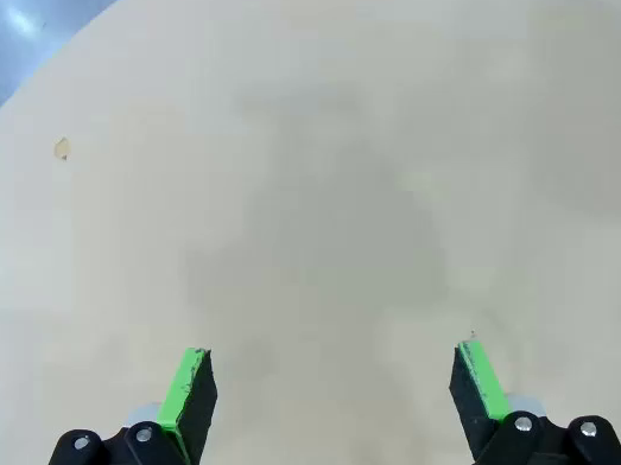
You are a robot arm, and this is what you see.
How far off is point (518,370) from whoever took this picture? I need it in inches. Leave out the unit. 9.0
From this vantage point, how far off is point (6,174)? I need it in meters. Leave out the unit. 0.311
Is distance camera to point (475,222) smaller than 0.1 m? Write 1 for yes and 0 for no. 0
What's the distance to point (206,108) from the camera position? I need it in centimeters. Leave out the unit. 28.4
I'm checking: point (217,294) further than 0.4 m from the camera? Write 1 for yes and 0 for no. 0
